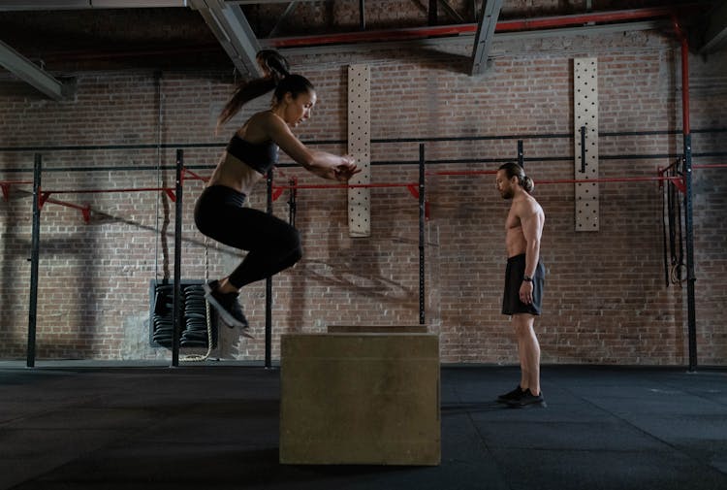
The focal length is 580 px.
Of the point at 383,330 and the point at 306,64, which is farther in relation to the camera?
the point at 306,64

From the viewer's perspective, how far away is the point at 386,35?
6.39 m

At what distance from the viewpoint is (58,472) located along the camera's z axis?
85.2 inches

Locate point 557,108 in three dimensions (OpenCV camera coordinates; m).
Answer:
(2.09, -1.47, 6.26)

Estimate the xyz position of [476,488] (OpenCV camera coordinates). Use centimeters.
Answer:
(37, 81, 193)

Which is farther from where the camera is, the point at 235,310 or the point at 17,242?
the point at 17,242

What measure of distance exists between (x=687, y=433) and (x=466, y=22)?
193 inches

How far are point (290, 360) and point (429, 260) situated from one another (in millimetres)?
4080

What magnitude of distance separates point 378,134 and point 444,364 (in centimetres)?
258

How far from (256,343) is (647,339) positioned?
161 inches

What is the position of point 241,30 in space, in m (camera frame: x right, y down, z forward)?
(-1.20, -2.11, 5.75)

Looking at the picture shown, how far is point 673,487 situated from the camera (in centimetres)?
195

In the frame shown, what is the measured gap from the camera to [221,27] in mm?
5512

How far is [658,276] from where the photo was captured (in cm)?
599

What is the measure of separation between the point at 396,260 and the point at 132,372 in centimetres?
286

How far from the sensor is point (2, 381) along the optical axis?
4.80 metres

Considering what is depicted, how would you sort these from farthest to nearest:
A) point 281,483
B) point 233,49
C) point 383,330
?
point 233,49 → point 383,330 → point 281,483

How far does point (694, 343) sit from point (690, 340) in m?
0.05

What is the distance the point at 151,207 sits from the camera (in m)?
6.67

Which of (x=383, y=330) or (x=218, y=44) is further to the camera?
(x=218, y=44)

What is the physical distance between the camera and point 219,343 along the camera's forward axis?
6.38 meters

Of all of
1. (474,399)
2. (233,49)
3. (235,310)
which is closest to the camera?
(235,310)

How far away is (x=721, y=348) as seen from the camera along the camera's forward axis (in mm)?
5867
